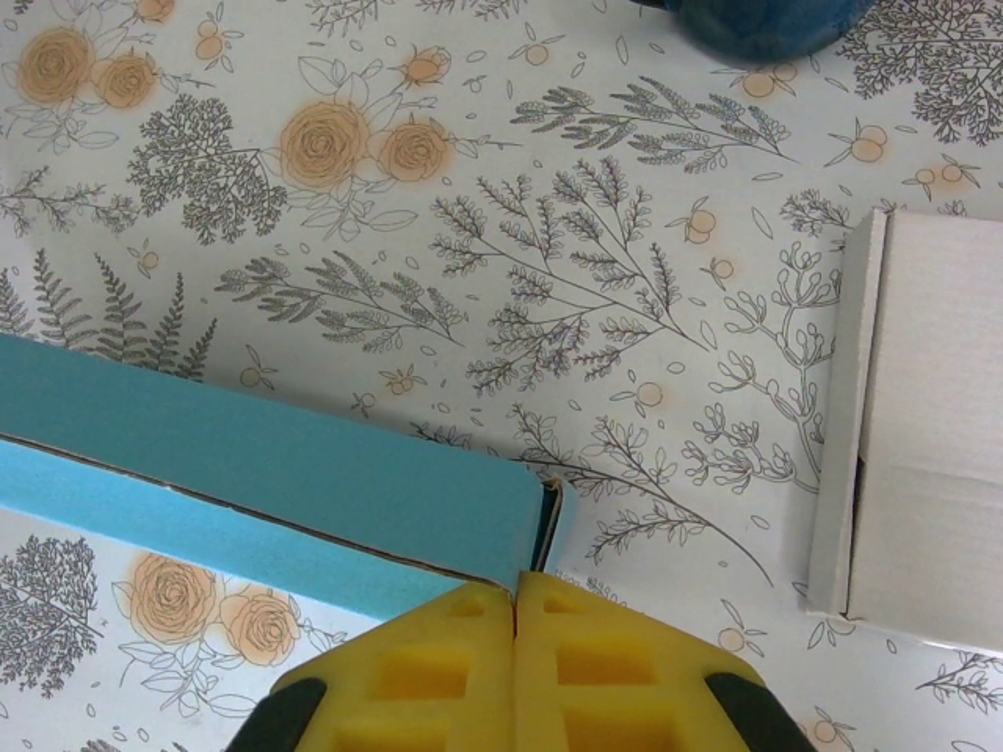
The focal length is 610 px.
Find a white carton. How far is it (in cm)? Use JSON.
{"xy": [941, 439], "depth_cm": 18.2}
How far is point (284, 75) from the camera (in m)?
0.270
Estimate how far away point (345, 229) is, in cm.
25.4
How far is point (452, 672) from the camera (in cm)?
7.3
